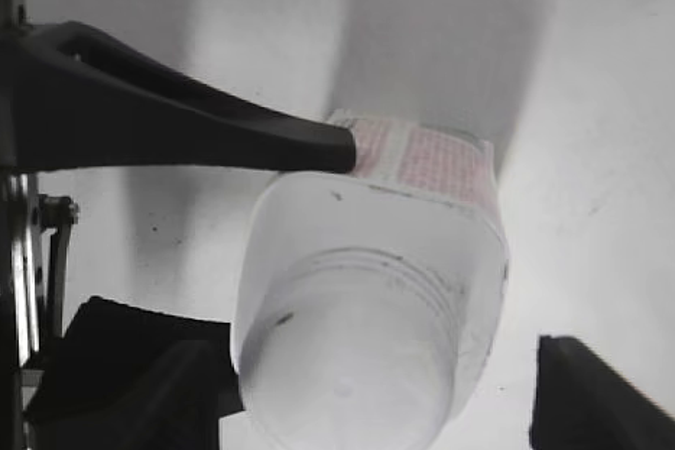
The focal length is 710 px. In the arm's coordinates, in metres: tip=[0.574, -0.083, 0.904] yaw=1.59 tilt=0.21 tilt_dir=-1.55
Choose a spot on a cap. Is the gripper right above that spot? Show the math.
Cap: at (353, 384)
Going straight down, the gripper lands at: (381, 377)
Gap right in the picture: about -0.005 m
Gap up in the picture: about -0.002 m
Picture right, in the arm's axes = (cos(yaw), sin(yaw)) = (cos(1.59), sin(1.59)) = (-0.019, 1.000)
Picture up, in the arm's axes = (-sin(yaw), cos(yaw)) = (-1.000, -0.019)
Move = gap right * picture right + gap up * picture up = -0.005 * (-0.019, 1.000) + (-0.002) * (-1.000, -0.019) = (0.002, -0.005) m
Goal = tip + move = (0.574, -0.083) + (0.002, -0.005) = (0.576, -0.088) m
Distance to move = sqrt(0.002^2 + (-0.005)^2) = 0.005 m
Lined up (within 0.02 m)? 0.005 < 0.02, so yes
